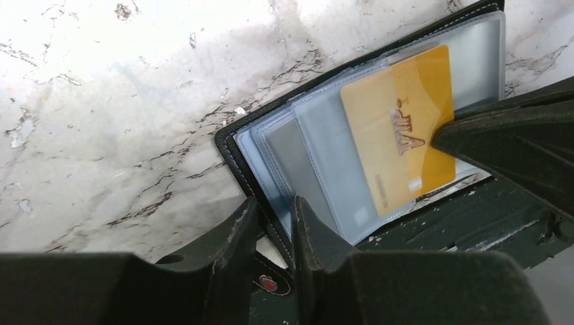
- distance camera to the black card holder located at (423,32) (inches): 6.1
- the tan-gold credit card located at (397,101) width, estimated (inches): 2.1
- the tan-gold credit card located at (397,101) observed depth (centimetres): 14.6
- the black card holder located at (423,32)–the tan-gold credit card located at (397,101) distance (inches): 1.8
